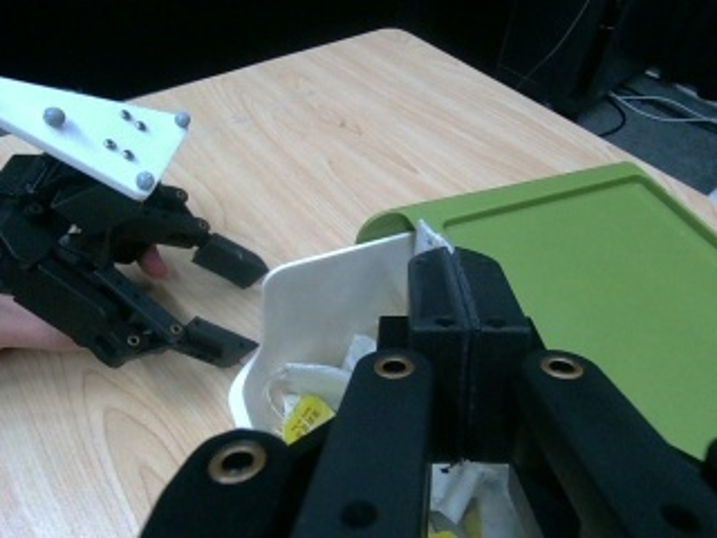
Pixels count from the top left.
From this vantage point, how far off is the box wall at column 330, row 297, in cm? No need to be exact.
Somewhere near 20 centimeters.
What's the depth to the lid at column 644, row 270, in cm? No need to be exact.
About 18 centimeters from the camera.
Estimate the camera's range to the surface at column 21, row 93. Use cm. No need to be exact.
Depth: 18 centimeters.
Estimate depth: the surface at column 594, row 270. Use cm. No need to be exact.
17 centimeters from the camera.
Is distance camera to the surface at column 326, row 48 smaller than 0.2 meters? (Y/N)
N
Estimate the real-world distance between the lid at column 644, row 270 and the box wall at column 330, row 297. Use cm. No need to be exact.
It comes to 12 centimeters.
